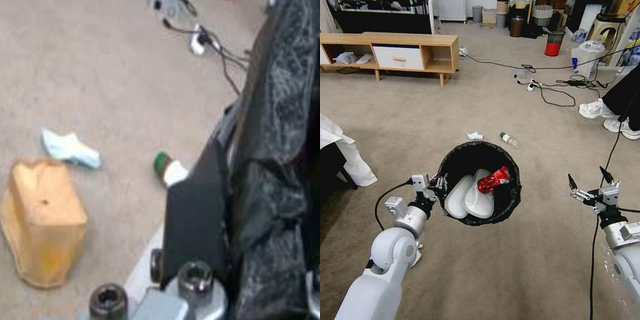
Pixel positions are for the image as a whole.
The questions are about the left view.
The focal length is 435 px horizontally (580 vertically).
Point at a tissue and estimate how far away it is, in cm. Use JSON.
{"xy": [71, 147], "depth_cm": 90.1}
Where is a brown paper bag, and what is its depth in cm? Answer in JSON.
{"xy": [42, 220], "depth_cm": 64.9}
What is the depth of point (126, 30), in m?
1.625
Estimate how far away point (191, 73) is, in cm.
158.4
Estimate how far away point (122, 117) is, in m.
1.144
